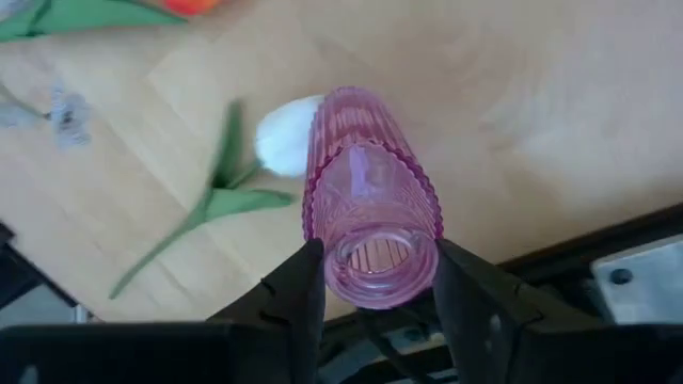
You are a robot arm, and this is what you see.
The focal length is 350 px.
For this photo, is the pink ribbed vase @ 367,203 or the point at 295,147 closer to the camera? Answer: The pink ribbed vase @ 367,203.
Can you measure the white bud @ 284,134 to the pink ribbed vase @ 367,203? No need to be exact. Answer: 9 cm.
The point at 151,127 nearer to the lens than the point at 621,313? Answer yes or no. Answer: No.
